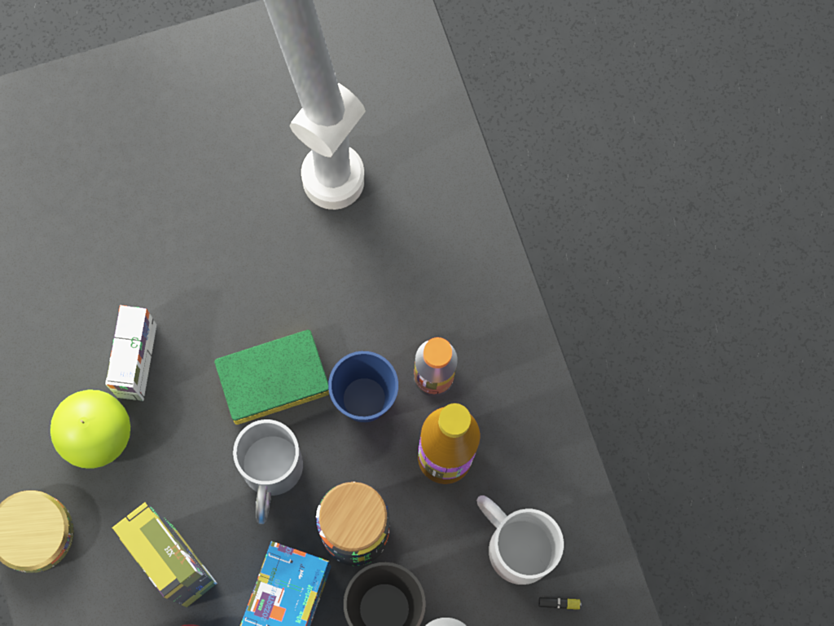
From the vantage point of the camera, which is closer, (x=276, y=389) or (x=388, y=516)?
(x=388, y=516)

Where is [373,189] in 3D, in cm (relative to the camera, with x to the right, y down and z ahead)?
(-5.0, -14.3, 169.2)

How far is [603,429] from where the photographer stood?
226.4 cm

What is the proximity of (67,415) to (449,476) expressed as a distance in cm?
40.9

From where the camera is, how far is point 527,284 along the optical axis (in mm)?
1667

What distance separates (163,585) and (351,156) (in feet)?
1.768

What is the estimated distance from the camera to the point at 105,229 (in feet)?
5.487

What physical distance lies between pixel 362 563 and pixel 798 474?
0.949 meters

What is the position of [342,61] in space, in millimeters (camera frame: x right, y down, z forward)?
(-88, -298, 1731)

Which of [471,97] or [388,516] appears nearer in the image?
[388,516]

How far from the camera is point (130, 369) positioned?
1558mm

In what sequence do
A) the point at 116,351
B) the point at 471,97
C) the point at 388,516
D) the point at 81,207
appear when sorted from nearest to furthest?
the point at 388,516 < the point at 116,351 < the point at 81,207 < the point at 471,97

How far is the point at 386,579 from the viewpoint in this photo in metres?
1.553

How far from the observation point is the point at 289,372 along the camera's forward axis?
63.21 inches

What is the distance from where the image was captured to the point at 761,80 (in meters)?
2.418

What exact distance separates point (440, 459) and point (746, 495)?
92.3 cm

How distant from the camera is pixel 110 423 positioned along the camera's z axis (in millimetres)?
1545
